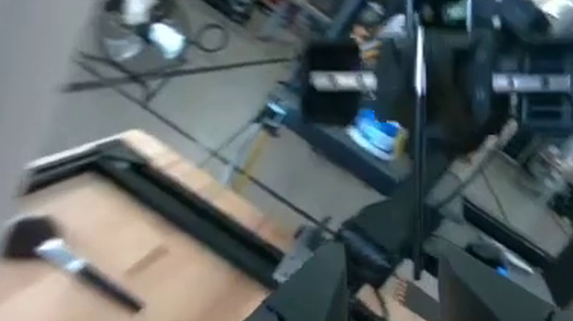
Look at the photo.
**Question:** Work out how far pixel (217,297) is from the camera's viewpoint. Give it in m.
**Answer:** 0.597 metres

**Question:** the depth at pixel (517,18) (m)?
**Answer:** 0.366 metres

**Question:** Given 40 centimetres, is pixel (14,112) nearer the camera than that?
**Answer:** yes

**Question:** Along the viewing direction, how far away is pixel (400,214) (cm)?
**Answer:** 62.1 centimetres

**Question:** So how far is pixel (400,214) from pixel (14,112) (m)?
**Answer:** 0.505 metres

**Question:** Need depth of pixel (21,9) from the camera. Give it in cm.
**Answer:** 16.0 centimetres

